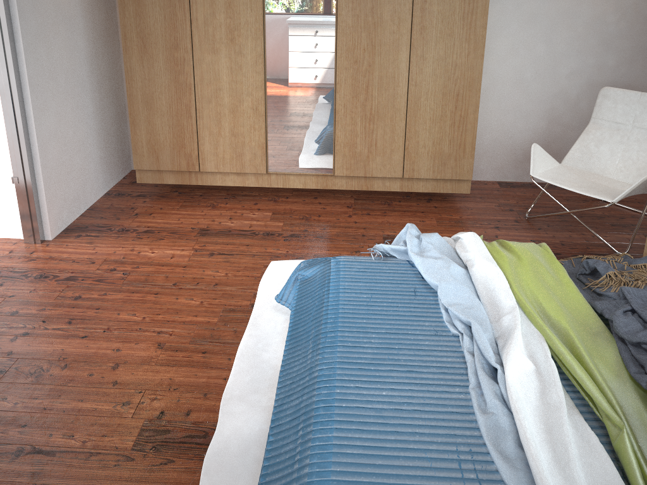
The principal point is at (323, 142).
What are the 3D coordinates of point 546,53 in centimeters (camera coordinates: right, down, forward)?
(155, -62, 383)

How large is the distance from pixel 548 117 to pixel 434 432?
2.97m

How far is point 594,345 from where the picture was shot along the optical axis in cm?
173

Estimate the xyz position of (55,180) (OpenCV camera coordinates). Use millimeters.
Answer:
(-1540, 221, 3165)

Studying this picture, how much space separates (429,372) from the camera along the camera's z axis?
5.57 feet

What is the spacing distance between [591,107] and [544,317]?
8.19 ft

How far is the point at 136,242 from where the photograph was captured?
3.13 m

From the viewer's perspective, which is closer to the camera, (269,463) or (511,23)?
(269,463)

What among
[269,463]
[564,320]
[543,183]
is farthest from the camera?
[543,183]

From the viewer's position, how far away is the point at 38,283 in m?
2.71

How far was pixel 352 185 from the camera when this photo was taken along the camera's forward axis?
3.60m

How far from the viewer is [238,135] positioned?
11.5ft

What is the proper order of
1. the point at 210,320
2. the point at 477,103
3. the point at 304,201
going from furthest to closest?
1. the point at 304,201
2. the point at 477,103
3. the point at 210,320

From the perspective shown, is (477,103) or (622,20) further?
(622,20)

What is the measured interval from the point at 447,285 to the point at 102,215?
2.34 m

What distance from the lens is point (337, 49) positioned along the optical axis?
331cm

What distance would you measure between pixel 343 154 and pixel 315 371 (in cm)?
190

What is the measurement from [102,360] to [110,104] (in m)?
2.11

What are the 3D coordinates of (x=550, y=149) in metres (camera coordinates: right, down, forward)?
(1.66, 0.05, 4.03)

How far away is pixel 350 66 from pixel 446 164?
0.87 metres

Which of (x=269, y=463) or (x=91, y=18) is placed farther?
(x=91, y=18)

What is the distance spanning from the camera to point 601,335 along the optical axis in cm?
177

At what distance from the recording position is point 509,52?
3843 mm
